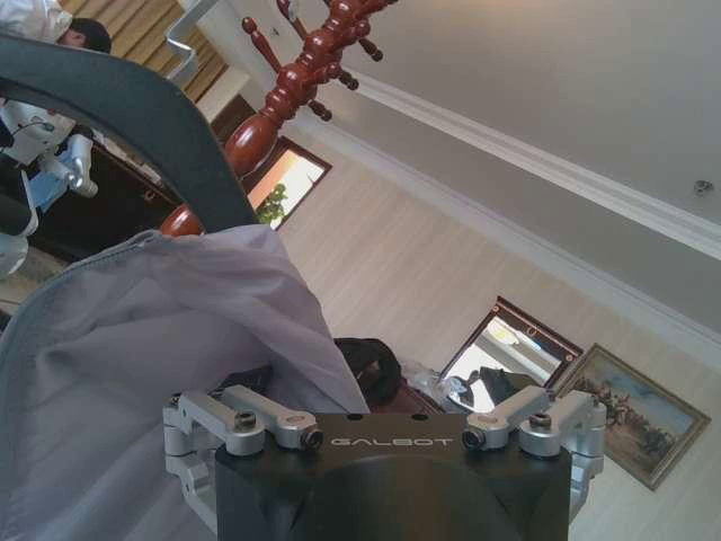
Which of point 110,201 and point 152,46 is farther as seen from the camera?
point 152,46

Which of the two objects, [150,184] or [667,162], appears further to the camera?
[150,184]

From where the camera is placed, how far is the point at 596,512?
294.0cm

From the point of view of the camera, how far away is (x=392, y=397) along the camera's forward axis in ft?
10.614

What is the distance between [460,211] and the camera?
417.2 cm

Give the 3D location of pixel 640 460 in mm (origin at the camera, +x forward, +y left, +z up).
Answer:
(2948, -1922, -1259)

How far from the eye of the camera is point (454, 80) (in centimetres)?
290.2

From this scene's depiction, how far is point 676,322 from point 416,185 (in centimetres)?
249.2

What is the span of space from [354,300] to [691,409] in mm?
2698

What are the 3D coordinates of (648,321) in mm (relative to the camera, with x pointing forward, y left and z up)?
(3251, -2176, -356)

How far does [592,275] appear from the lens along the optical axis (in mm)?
3515

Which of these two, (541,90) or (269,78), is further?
(269,78)

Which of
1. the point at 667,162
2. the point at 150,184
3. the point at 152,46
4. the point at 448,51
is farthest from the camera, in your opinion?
the point at 152,46

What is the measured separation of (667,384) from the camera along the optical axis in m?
3.062

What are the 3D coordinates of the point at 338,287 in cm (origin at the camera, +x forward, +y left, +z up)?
(434.3, 16.8, -13.7)

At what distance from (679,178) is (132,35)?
475.0cm

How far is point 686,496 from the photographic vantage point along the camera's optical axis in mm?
2803

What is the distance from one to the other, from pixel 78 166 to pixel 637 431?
12.689ft

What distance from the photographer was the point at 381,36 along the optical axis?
3044 millimetres

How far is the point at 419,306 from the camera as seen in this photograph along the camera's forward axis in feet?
12.995

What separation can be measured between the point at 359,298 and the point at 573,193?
2.094m

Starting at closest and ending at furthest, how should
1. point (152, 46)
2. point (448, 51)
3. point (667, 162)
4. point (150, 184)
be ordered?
point (667, 162), point (448, 51), point (150, 184), point (152, 46)

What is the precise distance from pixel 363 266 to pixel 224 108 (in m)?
2.344
